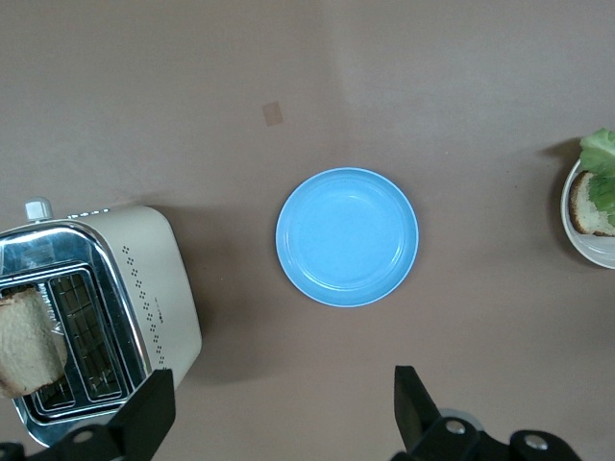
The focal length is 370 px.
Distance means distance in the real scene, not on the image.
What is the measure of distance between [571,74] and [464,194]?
21.2 centimetres

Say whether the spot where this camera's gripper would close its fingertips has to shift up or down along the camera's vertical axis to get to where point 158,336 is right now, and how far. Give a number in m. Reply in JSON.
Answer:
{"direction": "down", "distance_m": 0.054}

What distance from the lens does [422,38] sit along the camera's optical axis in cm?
49.8

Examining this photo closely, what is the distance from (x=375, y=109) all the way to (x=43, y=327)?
472mm

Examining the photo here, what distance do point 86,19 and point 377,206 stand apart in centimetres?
47.2

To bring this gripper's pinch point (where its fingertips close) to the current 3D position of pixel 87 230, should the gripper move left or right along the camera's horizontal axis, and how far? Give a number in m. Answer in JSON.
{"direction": "left", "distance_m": 0.211}

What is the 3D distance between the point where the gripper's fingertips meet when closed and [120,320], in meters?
0.285

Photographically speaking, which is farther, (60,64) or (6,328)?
(60,64)

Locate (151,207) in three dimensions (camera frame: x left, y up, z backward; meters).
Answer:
(0.224, 0.037, -0.523)

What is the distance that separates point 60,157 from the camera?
0.531m

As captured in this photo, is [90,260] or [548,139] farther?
[548,139]

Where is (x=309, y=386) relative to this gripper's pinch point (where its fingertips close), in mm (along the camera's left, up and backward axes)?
(-9, -178, -423)

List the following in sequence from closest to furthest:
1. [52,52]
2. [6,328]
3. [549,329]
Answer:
[6,328] < [52,52] < [549,329]

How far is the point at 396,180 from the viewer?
0.530m

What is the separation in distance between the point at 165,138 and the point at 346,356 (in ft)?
1.379

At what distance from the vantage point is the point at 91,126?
0.523 metres

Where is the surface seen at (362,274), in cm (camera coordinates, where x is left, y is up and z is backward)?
(-7.7, -5.8, -54.6)

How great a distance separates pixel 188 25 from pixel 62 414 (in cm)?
50.0

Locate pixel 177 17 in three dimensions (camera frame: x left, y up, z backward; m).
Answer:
(0.180, 0.293, -0.498)

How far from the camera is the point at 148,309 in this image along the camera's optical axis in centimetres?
41.4

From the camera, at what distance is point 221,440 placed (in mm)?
606

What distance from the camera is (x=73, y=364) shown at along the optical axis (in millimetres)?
396

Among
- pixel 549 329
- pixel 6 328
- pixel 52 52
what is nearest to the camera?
pixel 6 328

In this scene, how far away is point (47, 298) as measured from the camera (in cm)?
37.6

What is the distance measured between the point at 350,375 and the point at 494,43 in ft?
1.706

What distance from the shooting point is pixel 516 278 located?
55.2 centimetres

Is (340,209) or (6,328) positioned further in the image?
(340,209)
